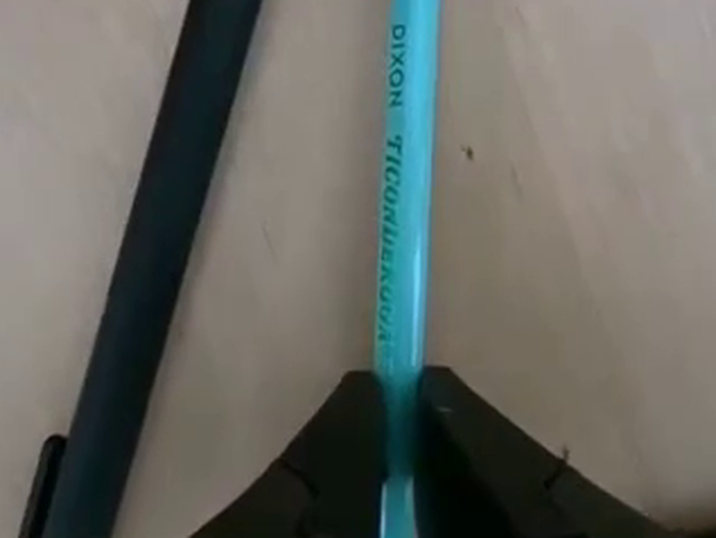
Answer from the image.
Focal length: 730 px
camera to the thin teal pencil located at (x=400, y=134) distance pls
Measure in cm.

9.5 cm

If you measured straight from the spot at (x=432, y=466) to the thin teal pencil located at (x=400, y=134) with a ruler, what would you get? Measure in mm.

42 mm

